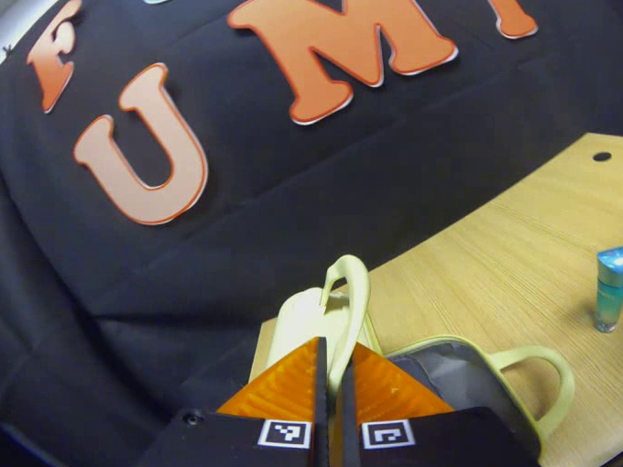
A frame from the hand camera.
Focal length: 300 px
<question>How far is the point at 584,238 from me, looking through this camera?
[A] 0.16m
[B] 0.35m</question>
<answer>B</answer>
<question>please estimate depth for the wooden table at 508,264
[A] 0.45m
[B] 0.26m</question>
<answer>A</answer>
<question>What's the depth to the point at 398,266?
[A] 1.18m
[B] 0.65m</question>
<answer>B</answer>
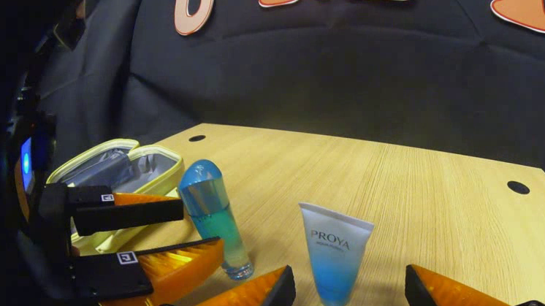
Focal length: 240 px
<question>How far is the wooden table at 462,222 from me, looking through this camera?
[A] 0.16m
[B] 0.23m
[C] 0.33m
[D] 0.47m</question>
<answer>B</answer>
<question>please estimate depth for the point at 231,124
[A] 0.51m
[B] 0.75m
[C] 0.35m</question>
<answer>B</answer>
<question>What's the depth to the bottle at 213,215?
[A] 0.36m
[B] 0.19m</question>
<answer>B</answer>
